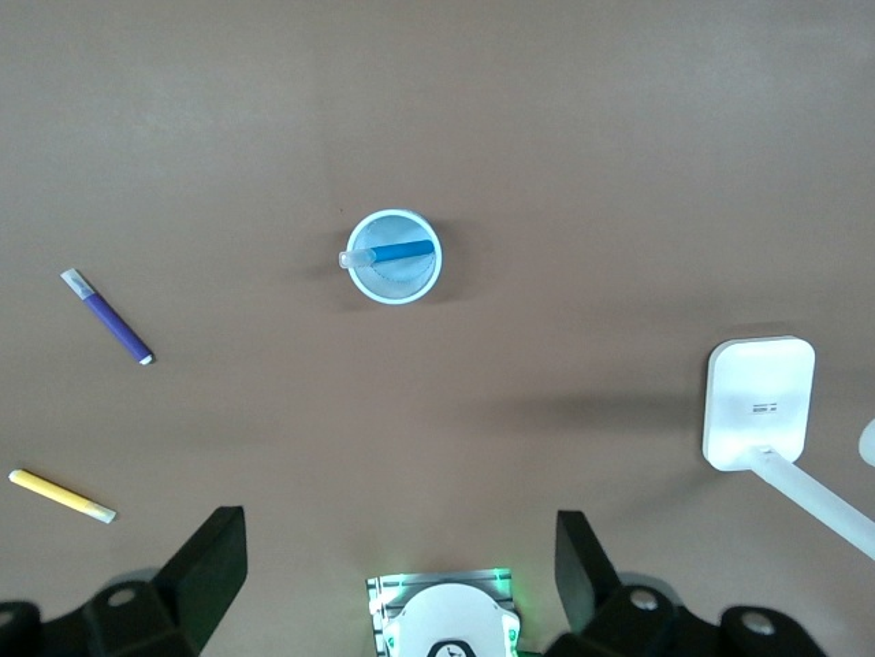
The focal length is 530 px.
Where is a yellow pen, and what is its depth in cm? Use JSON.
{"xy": [22, 478], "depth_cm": 66.3}
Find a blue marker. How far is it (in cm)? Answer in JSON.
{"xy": [86, 293], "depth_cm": 59.6}
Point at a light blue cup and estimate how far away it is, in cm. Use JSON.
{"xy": [393, 281], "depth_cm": 57.9}
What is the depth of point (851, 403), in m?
0.650
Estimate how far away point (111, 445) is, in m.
0.659
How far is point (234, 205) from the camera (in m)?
0.580
